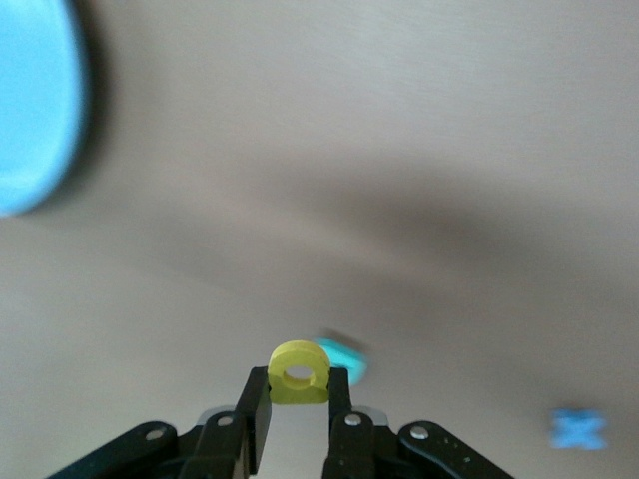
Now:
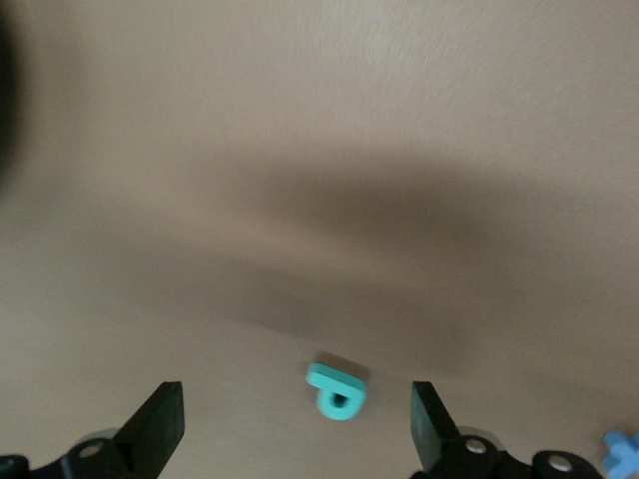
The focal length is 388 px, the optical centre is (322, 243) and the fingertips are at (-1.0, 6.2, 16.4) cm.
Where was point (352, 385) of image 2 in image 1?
[354, 357]
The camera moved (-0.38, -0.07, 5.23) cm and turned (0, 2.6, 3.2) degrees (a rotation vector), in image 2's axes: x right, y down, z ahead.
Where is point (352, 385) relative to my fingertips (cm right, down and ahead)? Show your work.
Same point in image 1: (354, 357)
Lens distortion: small
Without the rotation = (354, 357) rotated by (0, -2.6, -3.2) degrees = (343, 355)
Shift in y = 355 - 385 = -30 px
Pixels from centre = 355 - 243 = 112 px
Depth = (focal length * move down - pixels from centre * move ahead) / shift = (388 * (-0.07) - 112 * 5.23) / (-30) = (-27.16 - 585.76) / (-30) = -612.92 / (-30) = 20.4 cm
Right of the camera = (x - centre x) * depth / focal length = (352 - 322) * 20.4 / 388 = 1.6 cm
Down from the camera = (y - centre y) * depth / focal length = (385 - 243) * 20.4 / 388 = 7.5 cm
From the fingertips = (right, down, depth) - fingertips = (1.6, 7.5, 20.4) - (-1.0, 6.2, 16.4) = (2.6, 1.3, 4.0) cm
If I closed now, would that point be between the fingertips? no
